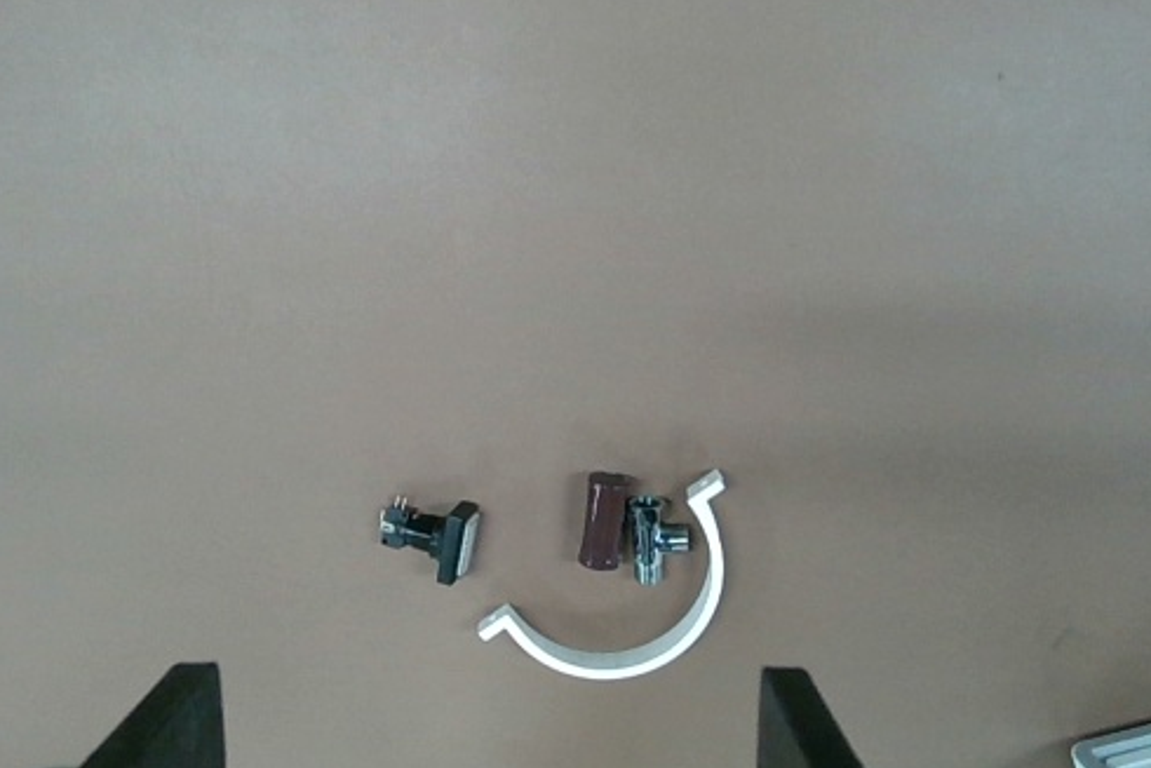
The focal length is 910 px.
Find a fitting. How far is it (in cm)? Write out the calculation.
Location: (651, 539)
Edges: (655, 496), (663, 566)
Size in the image = sqrt((663 - 655)^2 + (566 - 496)^2) = 70 px
Actual size: about 4.8 cm
Depth = focal length * actual size / size in the image = 910 * 4.8 / 70 = 62.4 cm
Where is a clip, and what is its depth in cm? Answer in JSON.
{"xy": [675, 642], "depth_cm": 62.6}
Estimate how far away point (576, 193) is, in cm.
58.9
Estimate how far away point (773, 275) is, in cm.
59.2
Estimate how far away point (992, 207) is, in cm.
57.6
